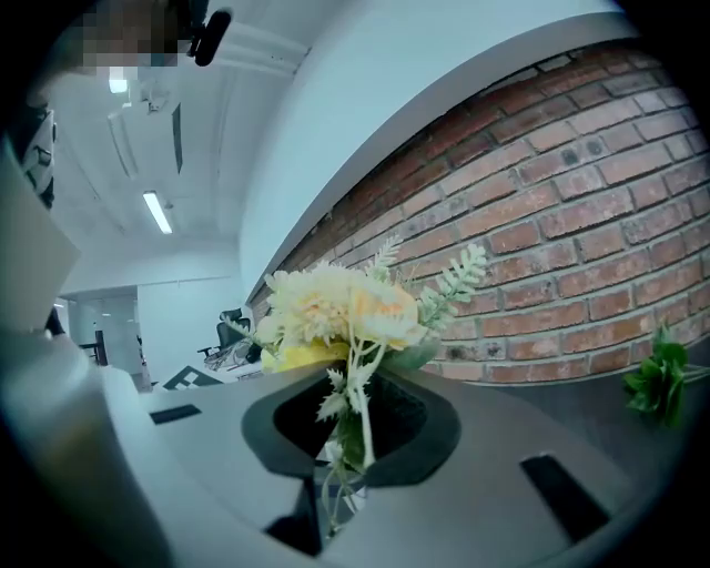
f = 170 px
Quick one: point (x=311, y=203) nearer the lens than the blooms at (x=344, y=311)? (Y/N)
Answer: N.
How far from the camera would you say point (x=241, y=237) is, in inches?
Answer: 107.7 in.
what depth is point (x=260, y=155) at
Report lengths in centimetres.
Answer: 139.6 cm.
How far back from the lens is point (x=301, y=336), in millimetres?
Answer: 101 mm.
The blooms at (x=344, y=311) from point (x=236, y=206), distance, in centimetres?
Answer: 368.7 cm.
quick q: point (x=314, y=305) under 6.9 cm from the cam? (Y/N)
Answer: N.
